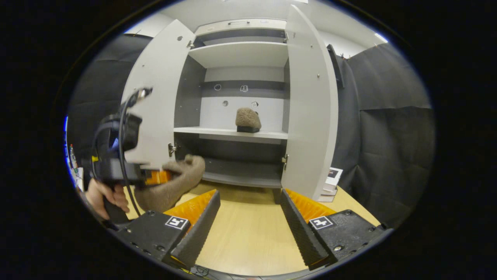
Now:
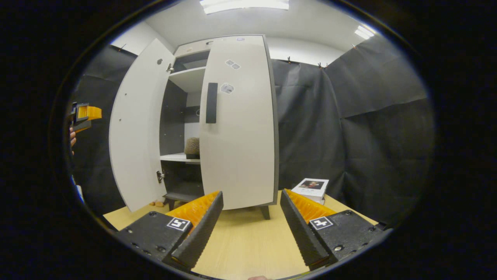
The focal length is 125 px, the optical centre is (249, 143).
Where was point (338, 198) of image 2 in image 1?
[347, 191]
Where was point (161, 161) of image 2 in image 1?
[174, 133]
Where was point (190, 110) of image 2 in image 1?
[208, 84]
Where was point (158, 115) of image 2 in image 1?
[175, 87]
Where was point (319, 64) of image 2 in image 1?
[341, 55]
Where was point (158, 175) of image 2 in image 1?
[169, 148]
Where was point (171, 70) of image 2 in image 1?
[191, 46]
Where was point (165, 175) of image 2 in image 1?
[176, 149]
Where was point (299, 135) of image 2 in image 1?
hidden
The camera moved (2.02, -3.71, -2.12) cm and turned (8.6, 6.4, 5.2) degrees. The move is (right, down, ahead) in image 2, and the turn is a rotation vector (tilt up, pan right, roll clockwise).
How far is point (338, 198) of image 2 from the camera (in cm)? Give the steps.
In image 1: (347, 191)
Lens distortion: too large to triangulate
Depth ≈ 93.9 cm
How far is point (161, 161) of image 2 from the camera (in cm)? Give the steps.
In image 1: (174, 133)
Lens distortion: too large to triangulate
Depth ≈ 45.9 cm
